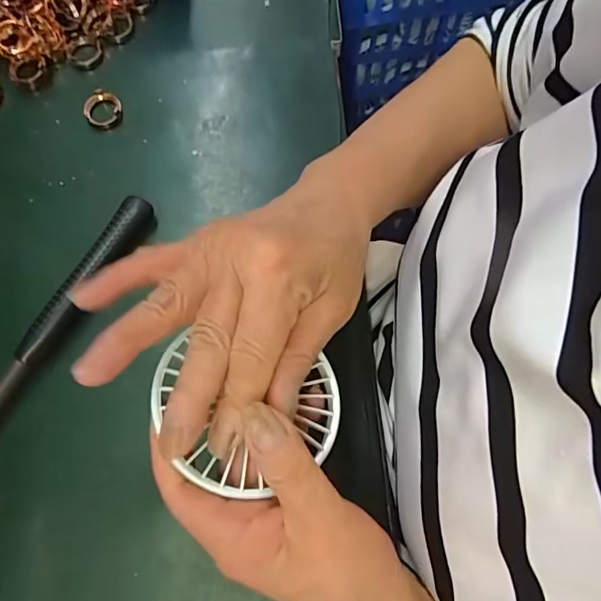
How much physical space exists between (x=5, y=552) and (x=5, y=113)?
1.064 feet

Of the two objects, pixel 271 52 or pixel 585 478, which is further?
pixel 271 52

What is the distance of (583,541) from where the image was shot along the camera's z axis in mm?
160

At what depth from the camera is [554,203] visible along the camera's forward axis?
0.654 feet

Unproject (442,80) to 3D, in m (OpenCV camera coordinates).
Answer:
(0.090, -0.139, 0.328)

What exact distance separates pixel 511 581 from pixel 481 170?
178 millimetres

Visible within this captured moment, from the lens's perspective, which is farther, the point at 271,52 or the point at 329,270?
the point at 271,52

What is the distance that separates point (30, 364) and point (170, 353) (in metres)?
0.139

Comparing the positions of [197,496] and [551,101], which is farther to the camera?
[551,101]

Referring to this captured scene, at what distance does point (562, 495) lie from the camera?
168 mm

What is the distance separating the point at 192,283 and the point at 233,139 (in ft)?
0.651

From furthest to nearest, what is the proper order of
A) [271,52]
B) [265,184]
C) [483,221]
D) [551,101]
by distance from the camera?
[271,52]
[265,184]
[551,101]
[483,221]

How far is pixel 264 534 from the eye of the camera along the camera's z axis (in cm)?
18.6

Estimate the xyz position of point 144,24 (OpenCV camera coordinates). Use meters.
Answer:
(-0.126, -0.219, 0.399)

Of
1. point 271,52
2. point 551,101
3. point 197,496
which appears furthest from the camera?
point 271,52

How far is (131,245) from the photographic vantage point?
12.96 inches

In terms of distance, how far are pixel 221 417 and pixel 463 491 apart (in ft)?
0.357

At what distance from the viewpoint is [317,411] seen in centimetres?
22.8

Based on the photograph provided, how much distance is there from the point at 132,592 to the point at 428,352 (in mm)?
222

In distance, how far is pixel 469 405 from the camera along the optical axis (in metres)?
0.211

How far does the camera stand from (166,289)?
0.202m

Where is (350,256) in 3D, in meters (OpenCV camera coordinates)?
(0.022, -0.019, 0.222)

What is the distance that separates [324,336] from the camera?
21.6 centimetres
